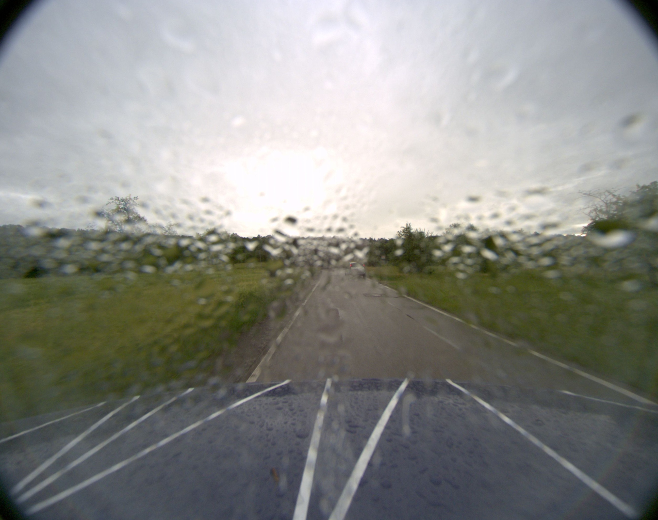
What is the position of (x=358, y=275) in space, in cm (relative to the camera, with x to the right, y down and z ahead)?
(252, 116, 2061)

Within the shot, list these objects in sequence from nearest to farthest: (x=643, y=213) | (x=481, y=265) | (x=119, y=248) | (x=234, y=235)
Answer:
(x=643, y=213) → (x=481, y=265) → (x=119, y=248) → (x=234, y=235)

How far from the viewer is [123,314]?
18.5ft

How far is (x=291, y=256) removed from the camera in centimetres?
5034

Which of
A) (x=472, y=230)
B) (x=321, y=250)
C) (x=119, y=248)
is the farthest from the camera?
(x=472, y=230)

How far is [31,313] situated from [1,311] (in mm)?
1712

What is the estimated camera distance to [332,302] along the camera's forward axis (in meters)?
9.43

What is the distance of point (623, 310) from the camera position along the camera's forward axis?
6.02 metres

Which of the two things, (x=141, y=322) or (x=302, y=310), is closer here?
(x=141, y=322)

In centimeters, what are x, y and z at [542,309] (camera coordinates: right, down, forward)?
(494, 110, 538)

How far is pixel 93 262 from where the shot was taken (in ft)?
104

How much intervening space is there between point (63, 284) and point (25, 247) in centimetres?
2257

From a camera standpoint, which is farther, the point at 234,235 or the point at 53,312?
the point at 234,235

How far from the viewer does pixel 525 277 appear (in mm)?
22322

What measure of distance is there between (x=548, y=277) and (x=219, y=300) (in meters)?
29.1

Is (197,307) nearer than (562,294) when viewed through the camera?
Yes

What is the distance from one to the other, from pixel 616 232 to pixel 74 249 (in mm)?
53057

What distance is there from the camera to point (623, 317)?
5.75 m

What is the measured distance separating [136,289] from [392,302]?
13673 millimetres

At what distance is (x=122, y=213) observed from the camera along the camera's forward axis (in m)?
26.6

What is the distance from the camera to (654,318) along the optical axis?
5428mm

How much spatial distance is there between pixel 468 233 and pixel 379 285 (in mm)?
74669

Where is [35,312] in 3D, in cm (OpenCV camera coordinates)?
(-830, 142, 650)
